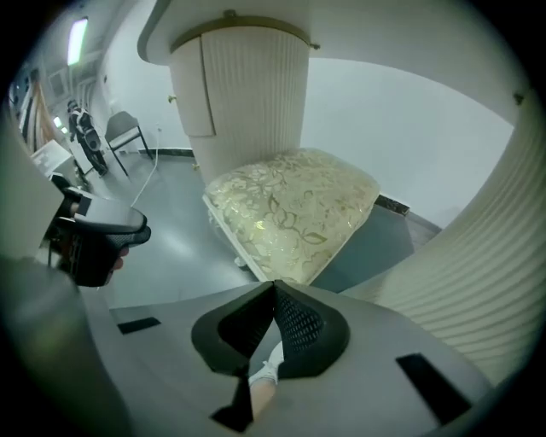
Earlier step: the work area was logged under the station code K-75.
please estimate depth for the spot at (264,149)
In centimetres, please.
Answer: 31.4 cm
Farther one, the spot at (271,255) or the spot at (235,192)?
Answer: the spot at (235,192)
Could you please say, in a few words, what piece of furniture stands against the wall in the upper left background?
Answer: A dark chair
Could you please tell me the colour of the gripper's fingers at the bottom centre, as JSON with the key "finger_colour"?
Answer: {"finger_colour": "black"}
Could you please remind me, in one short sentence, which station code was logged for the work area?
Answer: The station code logged was K-75.
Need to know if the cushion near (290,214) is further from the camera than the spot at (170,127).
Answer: no
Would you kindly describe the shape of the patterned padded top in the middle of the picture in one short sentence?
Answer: It is roughly square with rounded corners.
